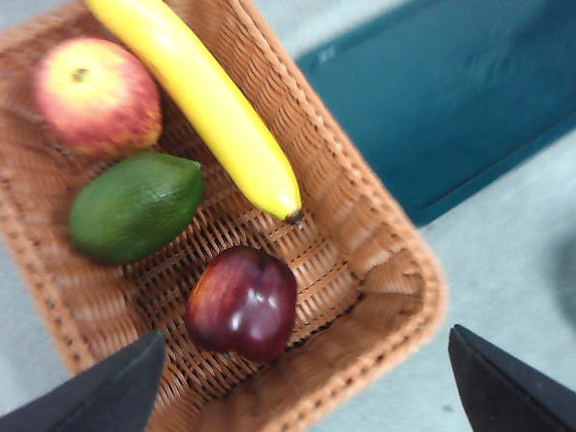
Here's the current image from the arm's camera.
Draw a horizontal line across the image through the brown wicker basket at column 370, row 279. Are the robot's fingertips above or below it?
below
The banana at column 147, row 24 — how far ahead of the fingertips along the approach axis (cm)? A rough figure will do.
19cm
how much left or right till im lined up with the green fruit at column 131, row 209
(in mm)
left: 103mm
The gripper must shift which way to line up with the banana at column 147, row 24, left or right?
left
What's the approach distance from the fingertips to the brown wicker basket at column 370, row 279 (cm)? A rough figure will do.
15cm
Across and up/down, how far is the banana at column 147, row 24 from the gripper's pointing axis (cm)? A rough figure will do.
left: 10cm, then up: 10cm
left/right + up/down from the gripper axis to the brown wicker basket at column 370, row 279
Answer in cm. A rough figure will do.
right: 4cm, then down: 6cm
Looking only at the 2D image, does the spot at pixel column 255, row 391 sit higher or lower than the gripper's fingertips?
lower
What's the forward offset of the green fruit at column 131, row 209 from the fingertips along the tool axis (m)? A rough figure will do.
0.14m
